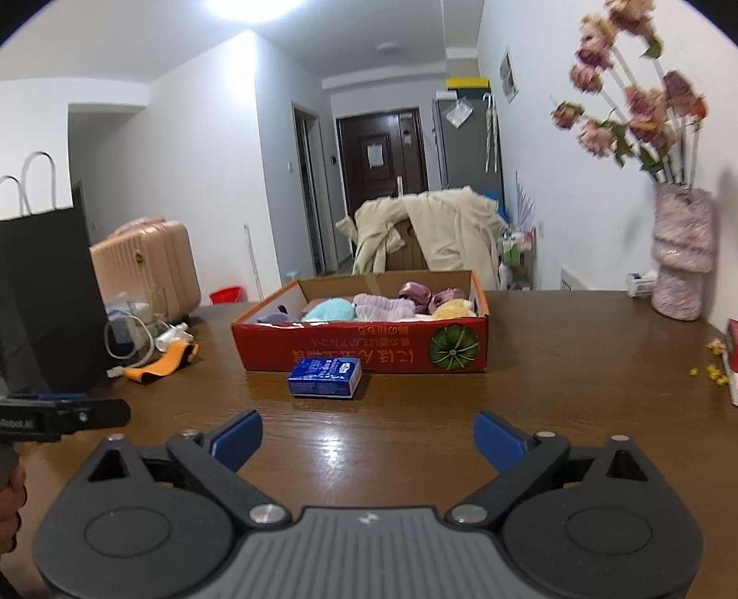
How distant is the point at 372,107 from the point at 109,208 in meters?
3.685

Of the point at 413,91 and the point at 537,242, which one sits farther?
the point at 413,91

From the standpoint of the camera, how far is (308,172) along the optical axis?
3.684 metres

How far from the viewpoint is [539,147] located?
1446mm

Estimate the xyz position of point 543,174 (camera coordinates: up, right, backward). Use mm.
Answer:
(817, 889, -1474)

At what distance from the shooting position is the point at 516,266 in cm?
192.0

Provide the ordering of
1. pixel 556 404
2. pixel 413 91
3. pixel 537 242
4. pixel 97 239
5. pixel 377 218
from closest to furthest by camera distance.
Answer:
pixel 556 404, pixel 377 218, pixel 537 242, pixel 97 239, pixel 413 91

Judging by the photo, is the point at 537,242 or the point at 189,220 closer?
the point at 537,242

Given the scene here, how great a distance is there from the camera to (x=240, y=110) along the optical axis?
234.2 centimetres

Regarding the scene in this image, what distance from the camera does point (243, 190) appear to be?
264.3 cm

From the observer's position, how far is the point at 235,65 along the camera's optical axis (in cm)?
216.1

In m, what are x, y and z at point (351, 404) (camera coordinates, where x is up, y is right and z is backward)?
(-0.076, -0.021, -0.362)

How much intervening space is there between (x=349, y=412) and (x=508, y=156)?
260.1cm

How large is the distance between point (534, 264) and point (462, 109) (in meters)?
1.628

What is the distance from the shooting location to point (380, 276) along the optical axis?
0.597 m

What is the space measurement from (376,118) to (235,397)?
188.51 inches

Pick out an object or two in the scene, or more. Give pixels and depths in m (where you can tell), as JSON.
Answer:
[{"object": "blue tissue pack", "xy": [325, 378], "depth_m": 0.370}, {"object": "orange soft strap", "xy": [162, 364], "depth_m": 0.488}, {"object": "black paper bag", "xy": [42, 295]}, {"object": "red cardboard box", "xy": [369, 346], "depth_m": 0.398}]

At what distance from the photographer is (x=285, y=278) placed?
3.038 m
